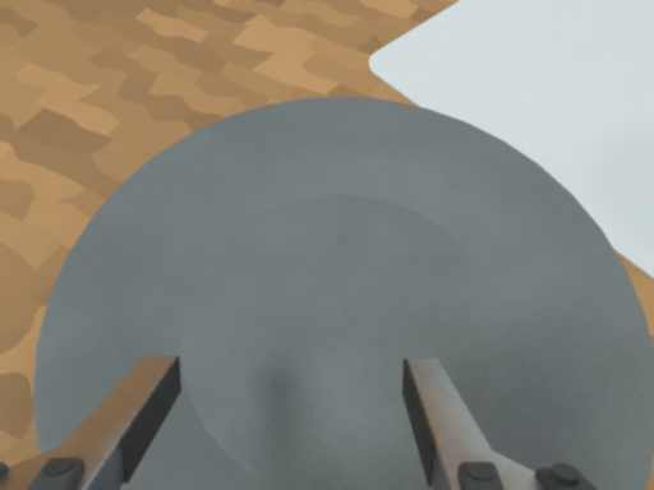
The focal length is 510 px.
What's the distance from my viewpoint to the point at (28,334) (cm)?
24.3
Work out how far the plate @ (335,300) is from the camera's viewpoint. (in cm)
24.8
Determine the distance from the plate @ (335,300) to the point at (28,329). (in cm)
14.9
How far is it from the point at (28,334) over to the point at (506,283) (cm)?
23.3
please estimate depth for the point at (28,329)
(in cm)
24.4
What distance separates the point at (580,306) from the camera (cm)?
23.4
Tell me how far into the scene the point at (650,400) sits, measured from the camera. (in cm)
20.4
